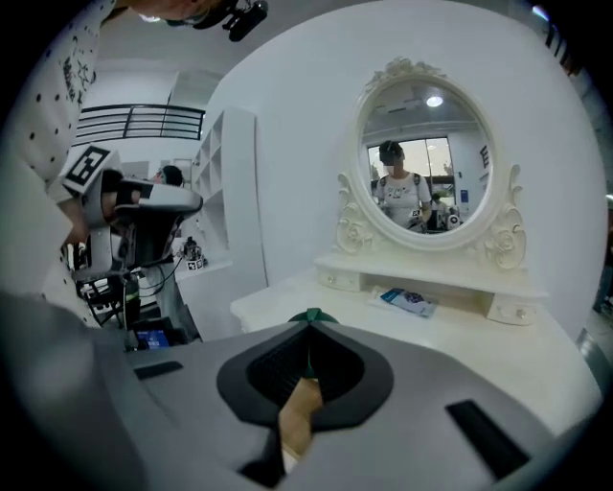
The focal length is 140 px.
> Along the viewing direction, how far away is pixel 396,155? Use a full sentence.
In this image, the depth of pixel 396,155 is roughly 40.6 cm.
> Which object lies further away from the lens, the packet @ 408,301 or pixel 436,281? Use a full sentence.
Of the packet @ 408,301 and pixel 436,281, the camera is farther from the packet @ 408,301.
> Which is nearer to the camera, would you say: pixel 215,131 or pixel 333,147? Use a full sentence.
Comparing pixel 215,131 with pixel 333,147, the nearer to the camera is pixel 333,147.
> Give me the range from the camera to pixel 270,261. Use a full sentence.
The range from the camera to pixel 270,261 is 102.7 cm.
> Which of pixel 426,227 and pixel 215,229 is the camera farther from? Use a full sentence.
Depth comparison of pixel 426,227 and pixel 215,229: the farther is pixel 215,229.
